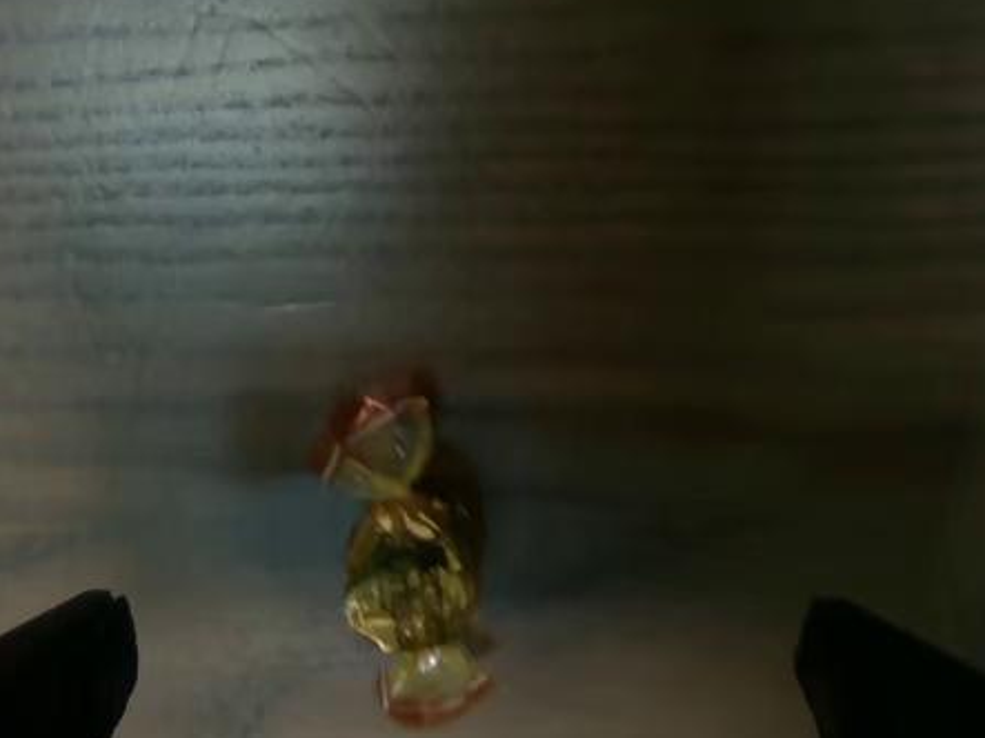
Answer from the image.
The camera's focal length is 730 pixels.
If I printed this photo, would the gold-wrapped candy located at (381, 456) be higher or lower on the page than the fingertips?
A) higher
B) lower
A
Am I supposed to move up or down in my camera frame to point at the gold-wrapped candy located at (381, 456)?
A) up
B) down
A
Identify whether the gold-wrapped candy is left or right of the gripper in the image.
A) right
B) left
B
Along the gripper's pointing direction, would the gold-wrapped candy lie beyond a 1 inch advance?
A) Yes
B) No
B
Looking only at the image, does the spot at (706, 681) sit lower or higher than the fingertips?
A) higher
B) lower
B
